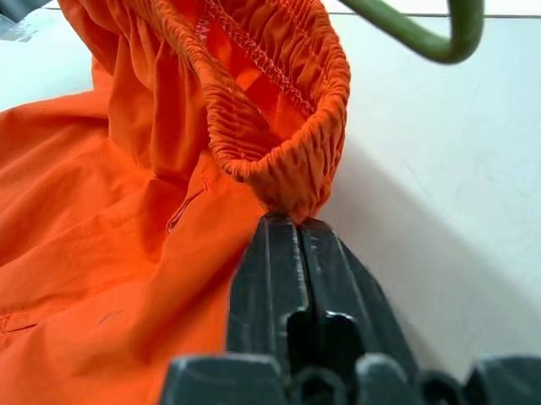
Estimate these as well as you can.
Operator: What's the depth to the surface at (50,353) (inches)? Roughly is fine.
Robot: Approx. 5 inches
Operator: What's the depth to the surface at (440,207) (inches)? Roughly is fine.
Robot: Approx. 6 inches
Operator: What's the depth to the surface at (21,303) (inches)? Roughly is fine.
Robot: Approx. 6 inches
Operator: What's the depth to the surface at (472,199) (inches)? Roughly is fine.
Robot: Approx. 6 inches
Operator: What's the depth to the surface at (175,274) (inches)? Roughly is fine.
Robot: Approx. 5 inches
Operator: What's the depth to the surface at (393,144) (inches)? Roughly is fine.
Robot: Approx. 7 inches
